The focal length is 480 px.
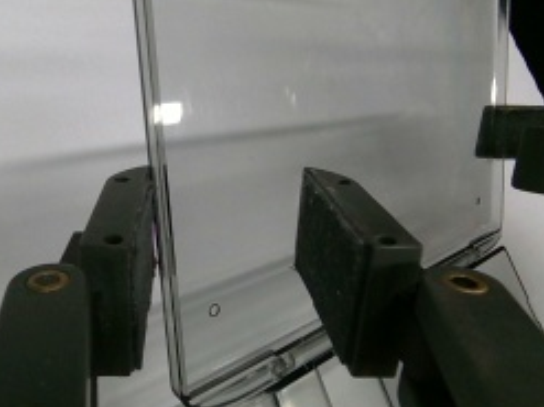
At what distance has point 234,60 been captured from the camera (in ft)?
0.499

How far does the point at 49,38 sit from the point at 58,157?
46 mm

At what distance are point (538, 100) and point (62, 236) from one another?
495 millimetres

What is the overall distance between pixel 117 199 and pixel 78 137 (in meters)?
0.077

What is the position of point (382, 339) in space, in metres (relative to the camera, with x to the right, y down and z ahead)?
(0.018, 0.023, 0.083)

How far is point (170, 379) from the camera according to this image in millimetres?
139

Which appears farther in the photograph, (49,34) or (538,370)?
(49,34)

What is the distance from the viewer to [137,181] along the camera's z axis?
0.324 feet

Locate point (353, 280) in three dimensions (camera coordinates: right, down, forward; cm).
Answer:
(1.3, 1.3, 8.1)

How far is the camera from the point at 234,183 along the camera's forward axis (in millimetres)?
150

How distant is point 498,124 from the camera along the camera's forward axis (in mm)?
233

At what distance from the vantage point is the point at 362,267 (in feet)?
0.260

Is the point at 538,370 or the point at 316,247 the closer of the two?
the point at 538,370

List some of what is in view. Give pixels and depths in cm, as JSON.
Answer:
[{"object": "lid", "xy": [324, 67], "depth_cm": 17.8}]

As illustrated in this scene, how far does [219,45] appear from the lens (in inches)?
5.83

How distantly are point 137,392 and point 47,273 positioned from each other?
0.086 meters

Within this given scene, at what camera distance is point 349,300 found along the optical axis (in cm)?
8.3

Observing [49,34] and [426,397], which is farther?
[49,34]
